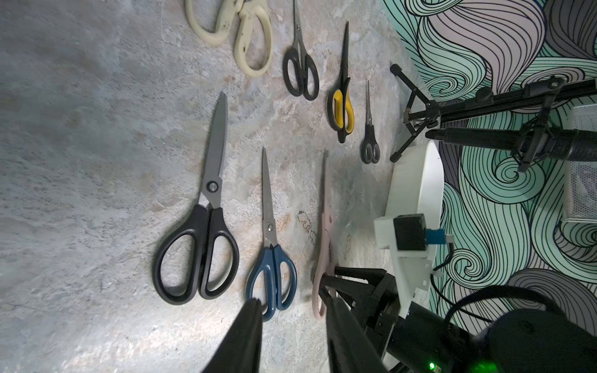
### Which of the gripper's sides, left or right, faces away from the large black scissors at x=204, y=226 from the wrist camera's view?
Right.

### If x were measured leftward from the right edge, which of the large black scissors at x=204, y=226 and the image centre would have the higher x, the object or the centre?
The object.

